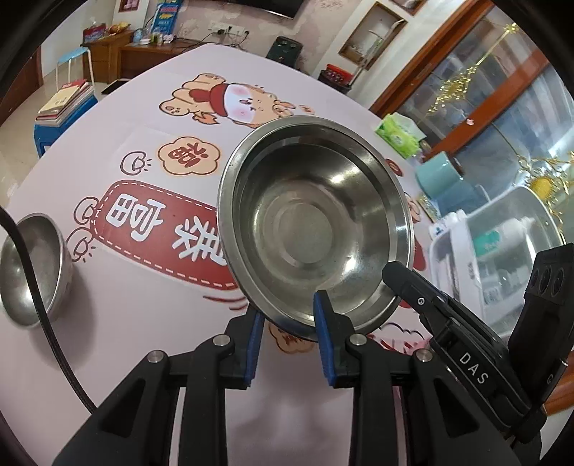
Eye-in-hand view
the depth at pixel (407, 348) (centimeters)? ~28.0 centimeters
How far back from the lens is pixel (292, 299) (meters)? ~0.142 meters
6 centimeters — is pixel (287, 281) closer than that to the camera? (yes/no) no
